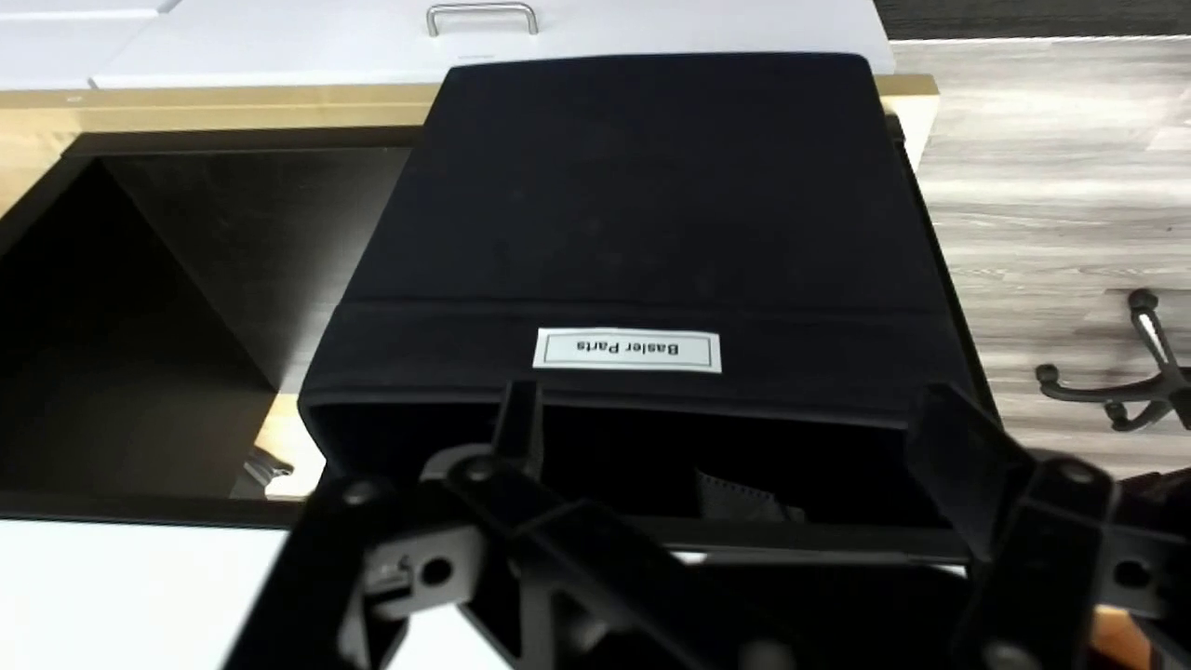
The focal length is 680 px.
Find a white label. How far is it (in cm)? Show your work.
Location: (626, 350)
Edges: (535, 347), (720, 352)
Size in the image = sqrt((720 - 535)^2 + (352 - 347)^2) = 185 px
Real size: about 8.9 cm
Depth = focal length * real size / size in the image = 680 * 8.9 / 185 = 32.7 cm
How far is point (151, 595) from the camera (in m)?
0.361
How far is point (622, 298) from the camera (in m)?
0.354
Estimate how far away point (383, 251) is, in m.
0.389
